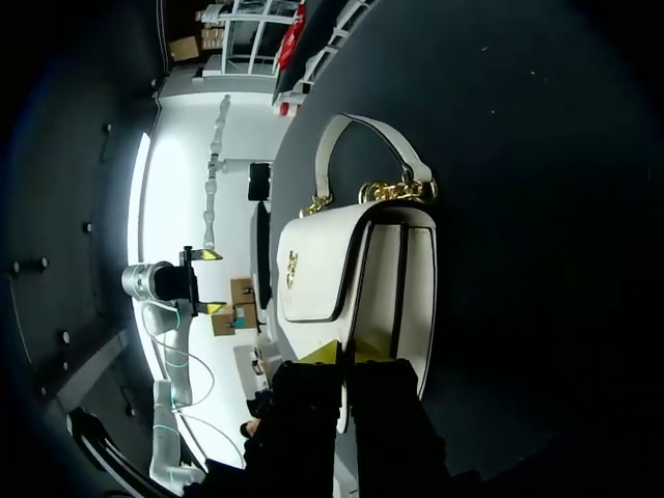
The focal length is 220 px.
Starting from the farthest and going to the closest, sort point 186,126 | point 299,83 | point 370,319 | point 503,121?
1. point 299,83
2. point 186,126
3. point 370,319
4. point 503,121

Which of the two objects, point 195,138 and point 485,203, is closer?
point 485,203

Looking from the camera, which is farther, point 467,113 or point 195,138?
point 195,138

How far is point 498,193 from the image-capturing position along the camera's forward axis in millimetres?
82

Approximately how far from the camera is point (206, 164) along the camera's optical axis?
235.2 cm

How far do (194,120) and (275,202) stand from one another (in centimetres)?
309.8

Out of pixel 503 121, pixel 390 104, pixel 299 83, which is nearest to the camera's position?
pixel 503 121

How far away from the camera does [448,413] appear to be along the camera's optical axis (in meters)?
0.102

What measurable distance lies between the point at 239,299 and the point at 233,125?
2.512 metres

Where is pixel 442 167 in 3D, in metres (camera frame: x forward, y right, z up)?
(0.112, 0.058, 0.052)

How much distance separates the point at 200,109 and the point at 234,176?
4.448ft

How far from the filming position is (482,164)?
88mm

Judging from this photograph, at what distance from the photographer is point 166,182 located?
2.101m

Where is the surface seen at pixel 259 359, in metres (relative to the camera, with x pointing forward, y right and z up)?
(2.458, -1.078, -1.317)

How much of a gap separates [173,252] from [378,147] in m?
3.045

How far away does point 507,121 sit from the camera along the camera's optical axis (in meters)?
0.068

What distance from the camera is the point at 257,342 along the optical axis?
2.487 metres

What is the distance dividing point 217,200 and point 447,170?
301.4 cm

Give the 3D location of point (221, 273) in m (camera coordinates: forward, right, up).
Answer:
(2.533, -1.586, -0.212)

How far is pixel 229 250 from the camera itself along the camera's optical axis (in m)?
2.590

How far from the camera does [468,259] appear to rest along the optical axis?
101 millimetres

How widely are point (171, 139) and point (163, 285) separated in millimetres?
3236
